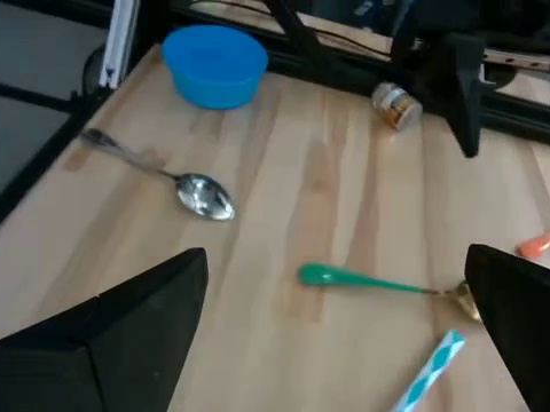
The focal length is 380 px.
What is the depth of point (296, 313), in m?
0.31
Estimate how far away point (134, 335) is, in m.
0.07
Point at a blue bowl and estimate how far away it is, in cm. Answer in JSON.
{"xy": [217, 58], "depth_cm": 46.4}
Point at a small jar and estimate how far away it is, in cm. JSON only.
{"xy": [398, 108], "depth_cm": 45.9}
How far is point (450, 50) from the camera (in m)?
0.24
